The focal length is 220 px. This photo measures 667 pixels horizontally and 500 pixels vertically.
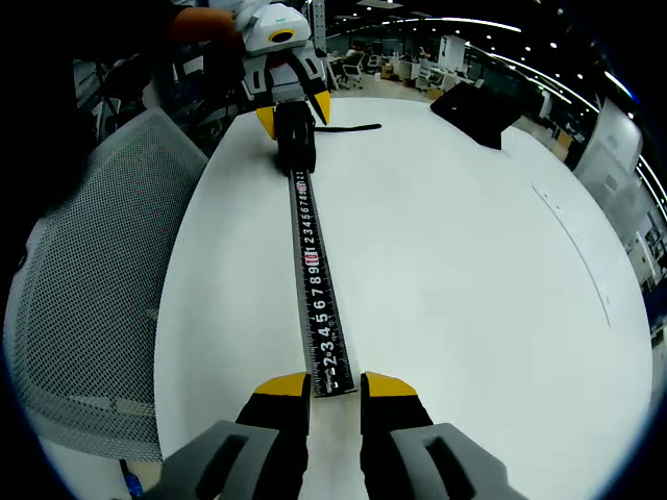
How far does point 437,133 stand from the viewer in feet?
1.097

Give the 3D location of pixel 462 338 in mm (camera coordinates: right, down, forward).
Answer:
(98, 58, 145)

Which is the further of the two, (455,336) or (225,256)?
(225,256)

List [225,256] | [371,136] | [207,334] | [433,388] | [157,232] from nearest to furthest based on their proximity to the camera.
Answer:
[433,388] → [207,334] → [225,256] → [157,232] → [371,136]

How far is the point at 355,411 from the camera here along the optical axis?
120 mm

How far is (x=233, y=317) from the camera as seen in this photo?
0.157m

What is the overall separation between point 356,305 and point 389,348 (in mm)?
40

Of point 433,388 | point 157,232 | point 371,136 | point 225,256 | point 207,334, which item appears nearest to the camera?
point 433,388

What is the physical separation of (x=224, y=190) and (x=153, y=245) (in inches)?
4.70

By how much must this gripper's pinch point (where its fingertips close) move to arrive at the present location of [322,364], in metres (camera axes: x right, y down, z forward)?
(-0.012, -0.001, -0.001)

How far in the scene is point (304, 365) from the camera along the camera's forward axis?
0.138 metres

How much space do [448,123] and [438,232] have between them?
0.369 metres

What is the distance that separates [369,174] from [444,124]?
300 mm

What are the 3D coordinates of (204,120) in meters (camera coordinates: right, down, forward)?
(-0.713, -0.779, 0.851)

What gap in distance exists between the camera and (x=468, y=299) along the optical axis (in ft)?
0.533

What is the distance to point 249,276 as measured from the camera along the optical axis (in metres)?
0.176

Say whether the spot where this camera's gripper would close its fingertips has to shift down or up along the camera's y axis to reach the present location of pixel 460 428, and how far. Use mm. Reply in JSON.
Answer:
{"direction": "down", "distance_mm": 57}

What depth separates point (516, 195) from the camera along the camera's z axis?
9.69 inches

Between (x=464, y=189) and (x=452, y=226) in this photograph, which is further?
(x=464, y=189)

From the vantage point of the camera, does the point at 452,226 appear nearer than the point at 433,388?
No

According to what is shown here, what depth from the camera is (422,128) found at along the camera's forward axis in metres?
0.342

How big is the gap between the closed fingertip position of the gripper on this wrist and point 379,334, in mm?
38

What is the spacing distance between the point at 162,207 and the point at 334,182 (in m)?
0.243

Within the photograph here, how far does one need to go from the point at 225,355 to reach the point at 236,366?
0.039 feet

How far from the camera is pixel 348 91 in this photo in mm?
2773

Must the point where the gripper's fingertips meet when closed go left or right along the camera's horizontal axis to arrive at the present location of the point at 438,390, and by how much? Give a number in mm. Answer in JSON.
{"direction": "right", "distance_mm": 68}

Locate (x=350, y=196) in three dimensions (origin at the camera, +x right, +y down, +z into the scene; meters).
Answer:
(0.015, -0.072, 0.229)
